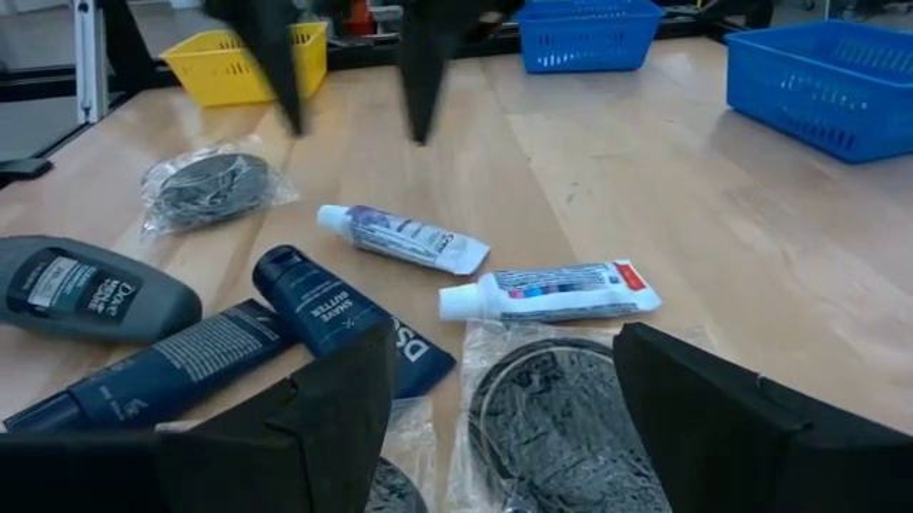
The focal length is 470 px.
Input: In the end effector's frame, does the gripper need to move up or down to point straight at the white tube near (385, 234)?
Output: To aim directly at the white tube near (385, 234), the end effector must shift, in its own frame, down.
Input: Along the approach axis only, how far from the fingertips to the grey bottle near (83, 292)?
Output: 9.8cm forward.
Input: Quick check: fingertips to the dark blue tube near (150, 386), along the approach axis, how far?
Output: Approx. 5.6cm.
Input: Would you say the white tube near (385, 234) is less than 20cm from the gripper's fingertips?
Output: Yes
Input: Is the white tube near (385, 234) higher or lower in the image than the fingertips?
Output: The white tube near (385, 234) is higher in the image.
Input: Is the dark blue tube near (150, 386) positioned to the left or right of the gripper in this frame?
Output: That's left.
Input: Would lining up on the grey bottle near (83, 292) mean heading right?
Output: No
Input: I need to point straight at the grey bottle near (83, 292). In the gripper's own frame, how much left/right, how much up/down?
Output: It's 18.4cm left and 3.2cm down in the gripper's frame.
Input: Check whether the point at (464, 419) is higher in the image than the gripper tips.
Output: No.
